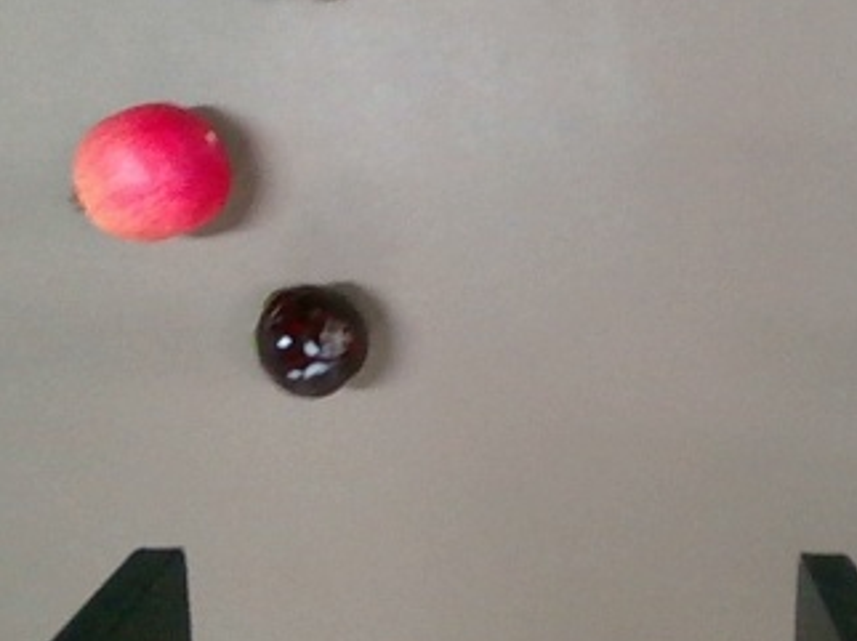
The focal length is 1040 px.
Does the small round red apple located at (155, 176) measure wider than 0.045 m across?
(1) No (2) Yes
(2) Yes
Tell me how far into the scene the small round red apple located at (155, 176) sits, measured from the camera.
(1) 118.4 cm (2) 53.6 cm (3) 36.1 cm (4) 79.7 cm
(2) 53.6 cm
